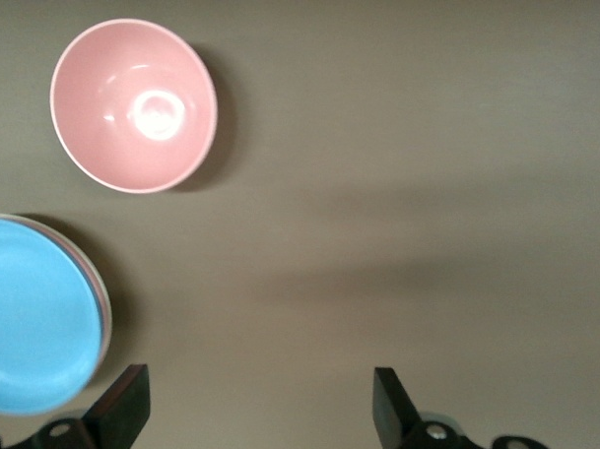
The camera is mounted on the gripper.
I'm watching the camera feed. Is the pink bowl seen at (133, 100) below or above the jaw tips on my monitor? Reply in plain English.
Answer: In the shot, the pink bowl seen at (133, 100) is above the jaw tips.
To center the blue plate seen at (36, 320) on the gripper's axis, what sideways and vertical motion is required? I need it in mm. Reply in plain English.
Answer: The sideways and vertical offset from the gripper's axis to the blue plate seen at (36, 320) is 252 mm to the left and 54 mm down.
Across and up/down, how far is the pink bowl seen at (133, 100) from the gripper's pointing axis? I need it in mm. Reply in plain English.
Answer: The sideways and vertical offset from the gripper's axis to the pink bowl seen at (133, 100) is 132 mm to the left and 164 mm up.
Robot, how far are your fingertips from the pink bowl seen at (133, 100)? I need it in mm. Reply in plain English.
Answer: The distance separating the pink bowl seen at (133, 100) from the fingertips is 296 mm.
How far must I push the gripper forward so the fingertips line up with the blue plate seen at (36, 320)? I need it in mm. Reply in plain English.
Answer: In the pointing direction, the distance still to close between the jaws and the blue plate seen at (36, 320) is 229 mm.
